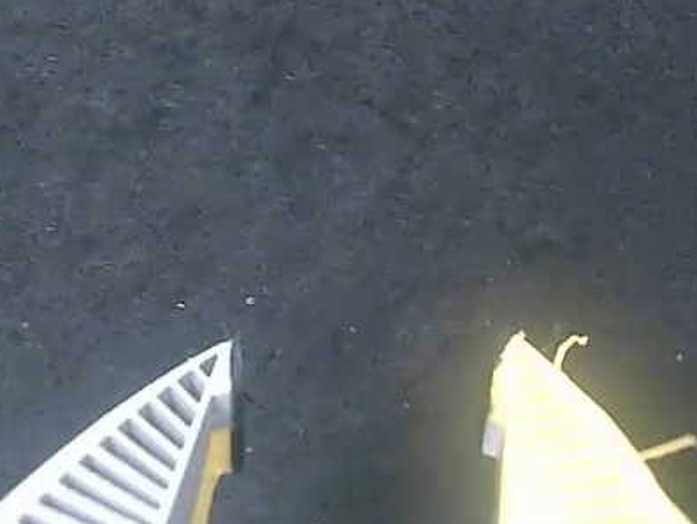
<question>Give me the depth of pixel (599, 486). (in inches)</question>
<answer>3.9</answer>
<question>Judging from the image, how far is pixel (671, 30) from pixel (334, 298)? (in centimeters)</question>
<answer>14.5</answer>
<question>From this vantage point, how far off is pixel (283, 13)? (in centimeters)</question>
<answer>23.7</answer>
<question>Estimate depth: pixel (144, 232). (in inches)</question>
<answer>8.0</answer>
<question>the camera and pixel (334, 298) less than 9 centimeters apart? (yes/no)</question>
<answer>no</answer>
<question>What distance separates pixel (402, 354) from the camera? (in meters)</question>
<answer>0.201</answer>
